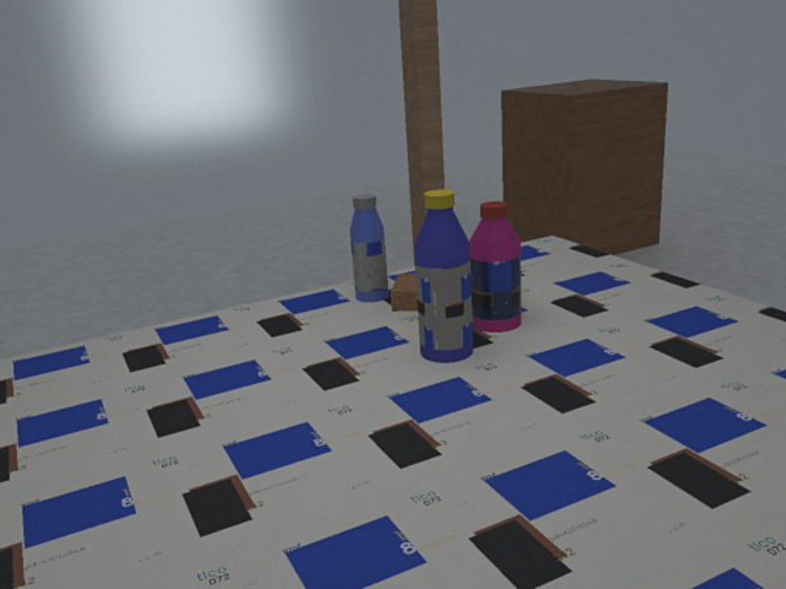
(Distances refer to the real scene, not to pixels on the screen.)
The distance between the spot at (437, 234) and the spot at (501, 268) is 11.4 cm.
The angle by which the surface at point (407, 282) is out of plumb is 90 deg.
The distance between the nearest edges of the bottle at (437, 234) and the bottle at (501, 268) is 3.8 cm.
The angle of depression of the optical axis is 20 deg.
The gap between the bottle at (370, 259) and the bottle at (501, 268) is 13.7 cm.
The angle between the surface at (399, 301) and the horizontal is 90 deg.
